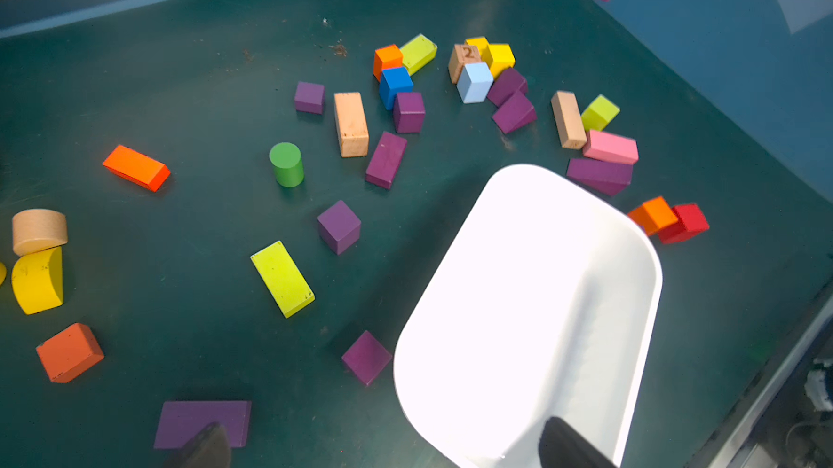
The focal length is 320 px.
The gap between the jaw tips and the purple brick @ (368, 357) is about 0.154 m.
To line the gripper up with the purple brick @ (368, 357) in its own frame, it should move 0.011 m to the left and 0.095 m down.
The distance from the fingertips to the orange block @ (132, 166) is 0.334 m.
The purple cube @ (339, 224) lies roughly 0.205 m from the fingertips.
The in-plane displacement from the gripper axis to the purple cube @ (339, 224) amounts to 0.039 m to the left and 0.025 m down.
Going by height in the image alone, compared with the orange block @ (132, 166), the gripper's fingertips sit lower.
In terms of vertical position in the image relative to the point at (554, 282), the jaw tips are further down.
